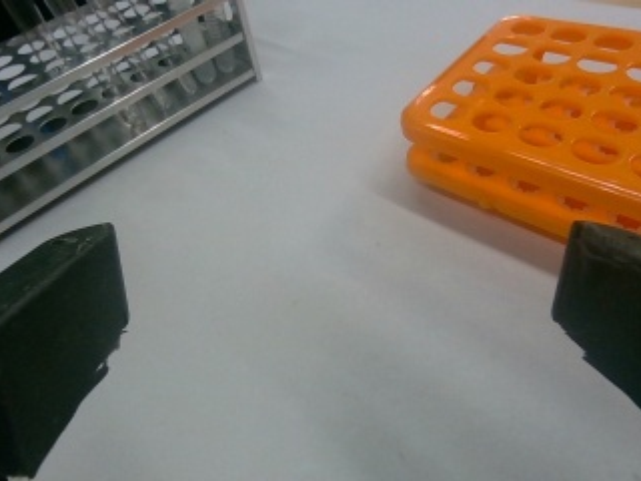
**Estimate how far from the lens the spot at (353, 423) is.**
It's roughly 17.2cm from the lens.

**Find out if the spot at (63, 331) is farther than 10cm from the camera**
no

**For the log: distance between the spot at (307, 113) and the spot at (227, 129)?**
That's roughly 6.0cm.

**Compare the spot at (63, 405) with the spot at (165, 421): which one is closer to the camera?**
I'd say the spot at (63, 405).

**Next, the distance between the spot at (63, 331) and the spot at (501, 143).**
Looks like 18.5cm.

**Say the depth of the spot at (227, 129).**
Approximately 31.9cm.

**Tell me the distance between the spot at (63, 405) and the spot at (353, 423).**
approx 12.7cm

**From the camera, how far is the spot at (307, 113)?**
It's about 31.8cm away.

